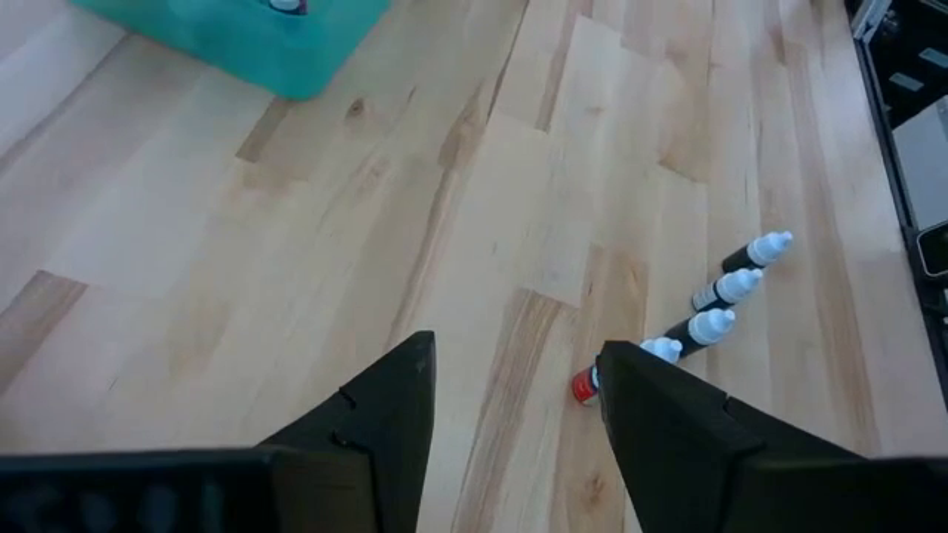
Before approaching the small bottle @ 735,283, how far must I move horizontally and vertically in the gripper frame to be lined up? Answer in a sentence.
The sideways and vertical offset from the gripper's axis to the small bottle @ 735,283 is 141 millimeters to the right and 47 millimeters down.

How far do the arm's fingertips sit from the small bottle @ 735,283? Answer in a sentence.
The straight-line distance between the gripper tips and the small bottle @ 735,283 is 222 millimeters.

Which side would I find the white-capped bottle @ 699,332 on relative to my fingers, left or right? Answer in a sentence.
Relative to my fingers, the white-capped bottle @ 699,332 is on my right.

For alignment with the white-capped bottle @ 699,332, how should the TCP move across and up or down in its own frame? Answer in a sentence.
To center the white-capped bottle @ 699,332 on the tool axis, the gripper moves 112 millimeters to the right and 66 millimeters down.

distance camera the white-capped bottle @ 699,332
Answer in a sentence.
Seen from the camera, the white-capped bottle @ 699,332 lies at a depth of 263 millimeters.

